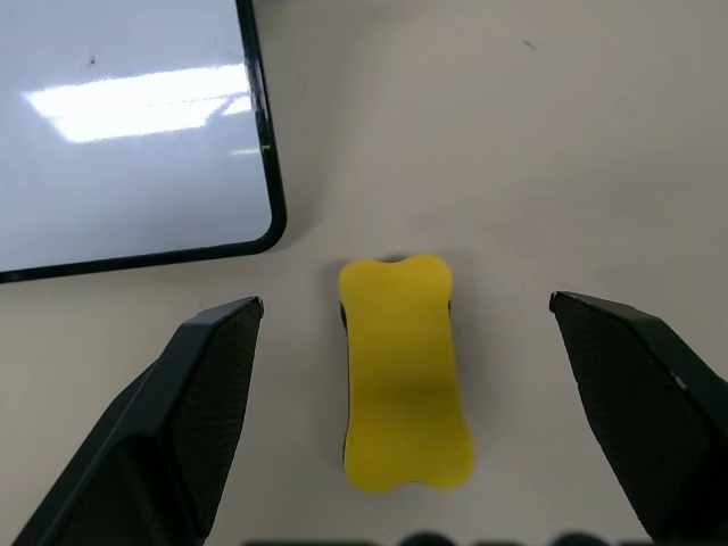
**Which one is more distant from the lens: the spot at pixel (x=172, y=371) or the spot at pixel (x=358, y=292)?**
spot at pixel (x=358, y=292)

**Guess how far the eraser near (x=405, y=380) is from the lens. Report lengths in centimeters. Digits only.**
13.4

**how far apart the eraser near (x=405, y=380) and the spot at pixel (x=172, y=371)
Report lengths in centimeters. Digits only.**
8.1

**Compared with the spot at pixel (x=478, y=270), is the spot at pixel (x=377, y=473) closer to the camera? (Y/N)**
Y.

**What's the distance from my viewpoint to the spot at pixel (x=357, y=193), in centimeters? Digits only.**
17.7

